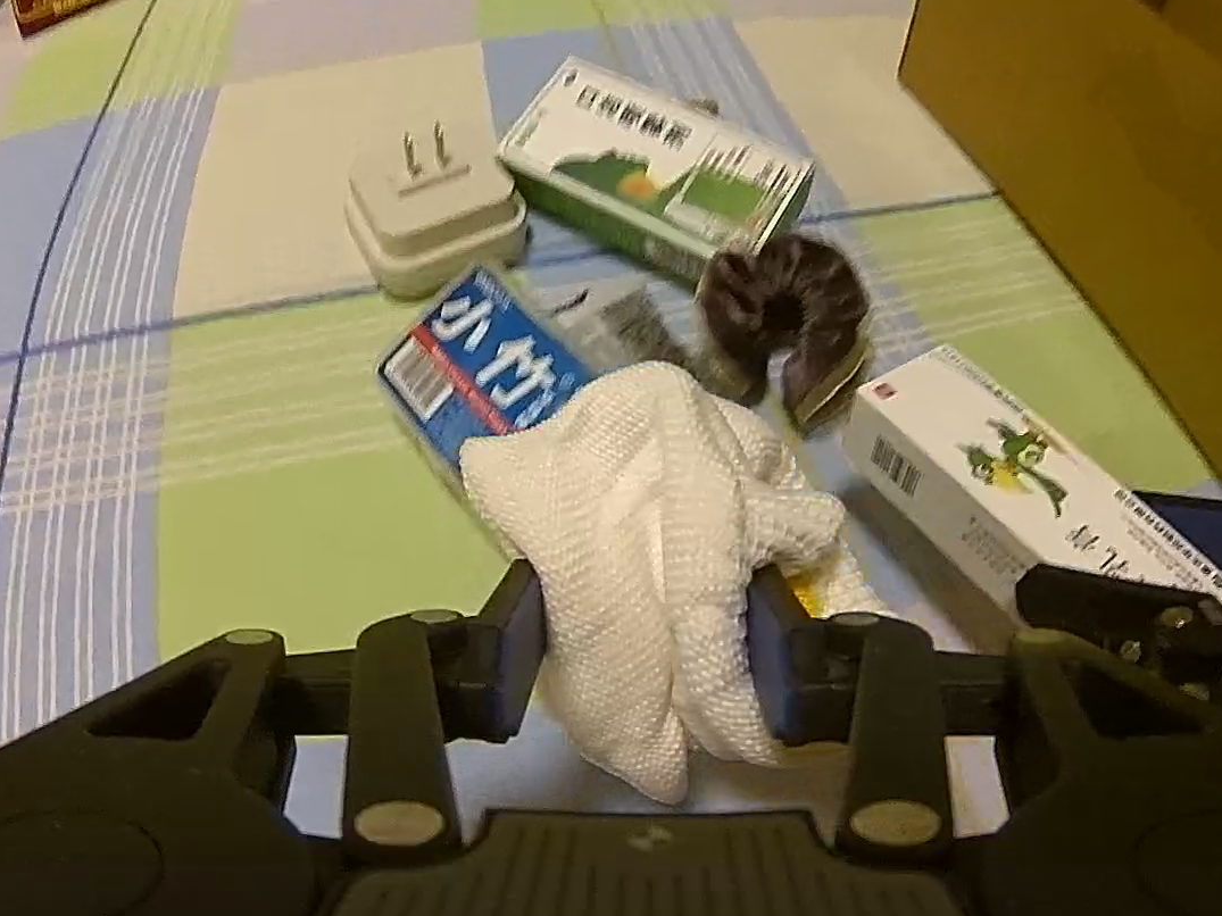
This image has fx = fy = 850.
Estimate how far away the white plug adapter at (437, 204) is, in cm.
32.6
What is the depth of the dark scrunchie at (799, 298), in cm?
28.5
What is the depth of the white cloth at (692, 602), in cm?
15.0
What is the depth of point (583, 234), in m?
0.339
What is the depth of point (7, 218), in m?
0.319
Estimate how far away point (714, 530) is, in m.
0.137
